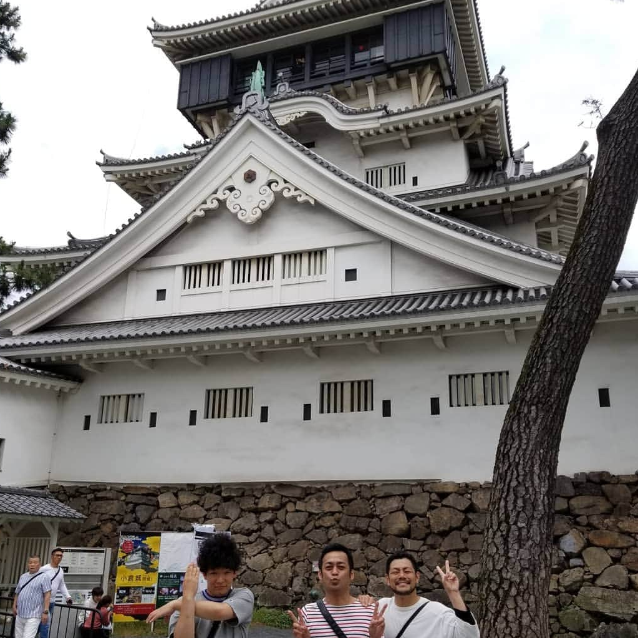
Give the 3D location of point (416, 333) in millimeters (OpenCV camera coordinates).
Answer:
(1541, 235, 11009)

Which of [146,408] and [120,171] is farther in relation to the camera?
[120,171]

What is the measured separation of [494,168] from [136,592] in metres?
12.6

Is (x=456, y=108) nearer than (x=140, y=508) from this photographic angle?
No

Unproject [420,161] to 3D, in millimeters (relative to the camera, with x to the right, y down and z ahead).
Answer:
(2432, -3760, 16749)

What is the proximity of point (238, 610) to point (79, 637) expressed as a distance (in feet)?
24.0

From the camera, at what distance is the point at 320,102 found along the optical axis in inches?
669

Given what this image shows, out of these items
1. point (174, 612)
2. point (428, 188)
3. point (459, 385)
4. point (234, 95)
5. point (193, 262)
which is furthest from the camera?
point (234, 95)

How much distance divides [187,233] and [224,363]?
3022 mm

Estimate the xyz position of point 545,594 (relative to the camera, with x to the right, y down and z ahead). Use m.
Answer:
(1.57, 1.91, 4.85)

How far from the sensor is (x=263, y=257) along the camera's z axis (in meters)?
13.4

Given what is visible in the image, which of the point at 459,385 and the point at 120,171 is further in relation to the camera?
the point at 120,171

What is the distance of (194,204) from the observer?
13590mm

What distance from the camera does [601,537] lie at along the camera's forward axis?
9597mm

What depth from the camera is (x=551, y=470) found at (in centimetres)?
519

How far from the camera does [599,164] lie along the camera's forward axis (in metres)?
5.99

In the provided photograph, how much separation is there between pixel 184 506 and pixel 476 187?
838 cm

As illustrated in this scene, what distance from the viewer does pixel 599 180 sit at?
5894 mm

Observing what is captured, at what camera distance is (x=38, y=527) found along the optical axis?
12.5 m

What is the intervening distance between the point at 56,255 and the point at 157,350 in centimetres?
702

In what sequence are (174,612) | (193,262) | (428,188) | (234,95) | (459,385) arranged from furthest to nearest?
(234,95)
(428,188)
(193,262)
(459,385)
(174,612)

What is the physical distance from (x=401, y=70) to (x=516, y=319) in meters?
9.99

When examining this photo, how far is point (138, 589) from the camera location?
10.3 metres
